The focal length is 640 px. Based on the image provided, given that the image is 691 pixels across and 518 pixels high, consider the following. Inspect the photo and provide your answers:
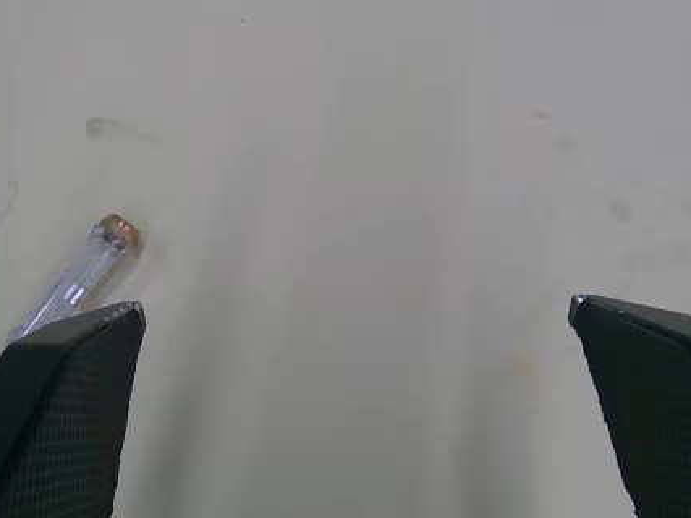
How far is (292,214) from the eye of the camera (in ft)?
0.682

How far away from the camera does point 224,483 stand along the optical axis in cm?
16.9

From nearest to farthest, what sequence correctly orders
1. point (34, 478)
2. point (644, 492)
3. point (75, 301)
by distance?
point (34, 478) → point (644, 492) → point (75, 301)

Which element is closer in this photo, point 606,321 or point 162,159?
point 606,321

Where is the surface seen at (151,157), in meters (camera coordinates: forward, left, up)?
(0.214, 0.067, 0.035)

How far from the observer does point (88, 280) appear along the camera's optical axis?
0.619 ft

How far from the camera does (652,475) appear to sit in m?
0.084

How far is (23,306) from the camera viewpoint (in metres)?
0.187

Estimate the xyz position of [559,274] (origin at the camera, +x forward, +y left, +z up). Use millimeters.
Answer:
(204, -67, -5)

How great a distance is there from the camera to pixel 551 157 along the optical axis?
224 millimetres

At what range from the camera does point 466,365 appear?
0.189m

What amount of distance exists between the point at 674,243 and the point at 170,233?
0.163m

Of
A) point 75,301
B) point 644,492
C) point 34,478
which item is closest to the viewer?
point 34,478

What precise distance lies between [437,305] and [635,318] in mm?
109

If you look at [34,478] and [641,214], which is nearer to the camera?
[34,478]

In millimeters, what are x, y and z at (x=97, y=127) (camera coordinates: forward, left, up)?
(218, 88, 47)

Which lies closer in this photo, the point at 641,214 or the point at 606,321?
the point at 606,321

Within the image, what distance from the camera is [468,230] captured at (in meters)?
0.209

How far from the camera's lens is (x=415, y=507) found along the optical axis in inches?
6.68

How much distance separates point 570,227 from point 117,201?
0.489ft

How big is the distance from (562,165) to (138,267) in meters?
0.146

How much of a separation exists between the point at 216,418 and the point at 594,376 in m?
0.112
